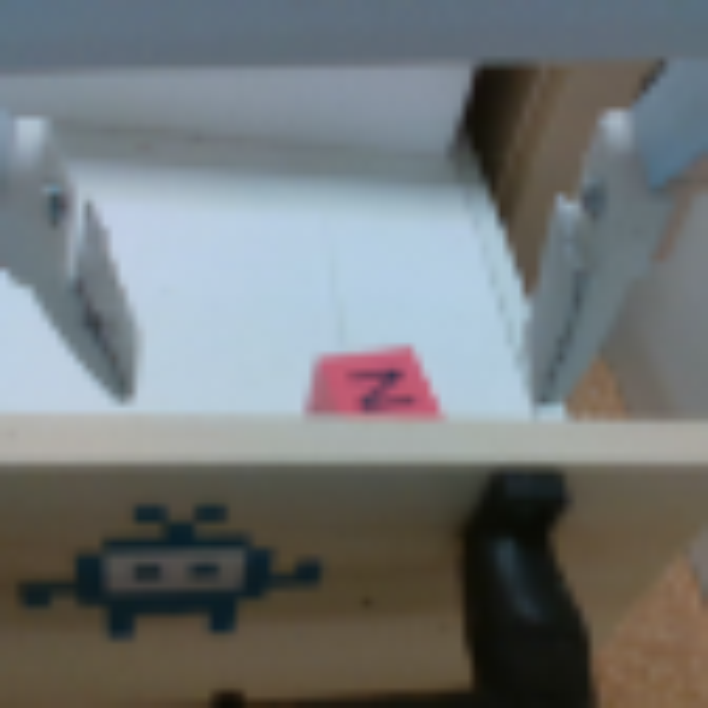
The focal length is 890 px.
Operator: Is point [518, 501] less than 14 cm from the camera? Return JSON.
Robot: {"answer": false}
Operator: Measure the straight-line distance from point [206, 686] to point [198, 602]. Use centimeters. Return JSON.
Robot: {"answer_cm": 6.2}
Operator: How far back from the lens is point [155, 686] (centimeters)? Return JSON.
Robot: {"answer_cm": 32.8}
